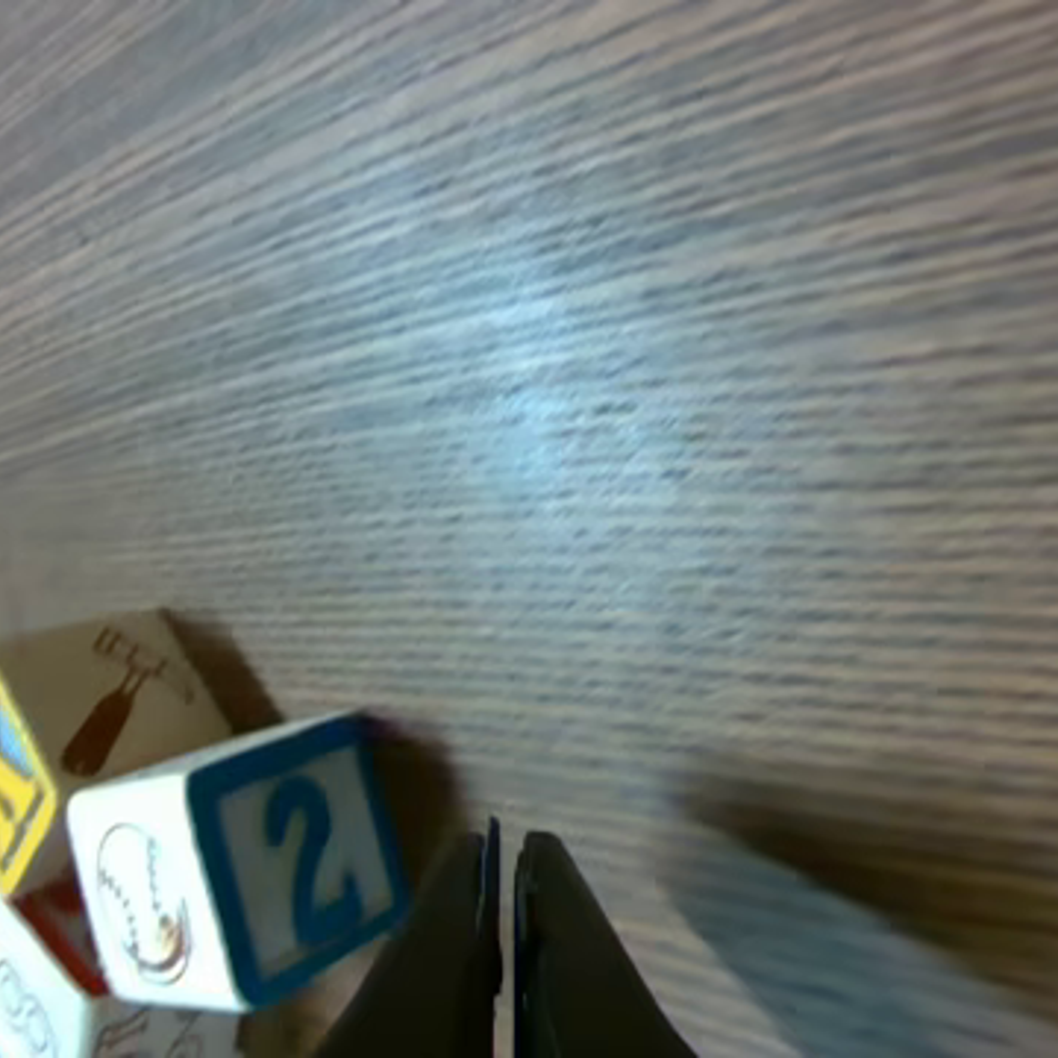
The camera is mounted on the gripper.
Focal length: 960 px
Sorting the pale baseball-marked cube at pixel x=236, y=847 and the baseball cube at pixel x=54, y=1015 by pixel row counted from the top, largest first, which ends up first in the list: the baseball cube at pixel x=54, y=1015 or the pale baseball-marked cube at pixel x=236, y=847?
Answer: the baseball cube
Is pulling the baseball cube at pixel x=54, y=1015 to the left in the photo a way to move it away from the pale baseball-marked cube at pixel x=236, y=847?
Answer: yes
If the pale baseball-marked cube at pixel x=236, y=847 were shoved straight toward the baseball cube at pixel x=54, y=1015, which way would it slide in the camera's view, left or right?
Answer: left
